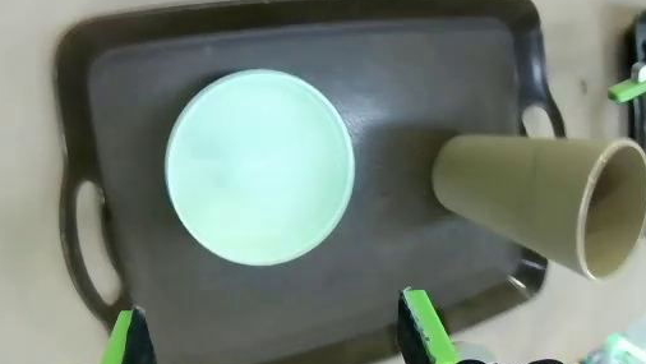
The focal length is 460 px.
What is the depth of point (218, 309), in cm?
33.0
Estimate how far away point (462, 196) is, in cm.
33.5
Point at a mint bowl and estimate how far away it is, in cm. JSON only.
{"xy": [259, 166], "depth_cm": 31.9}
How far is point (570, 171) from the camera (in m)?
0.243
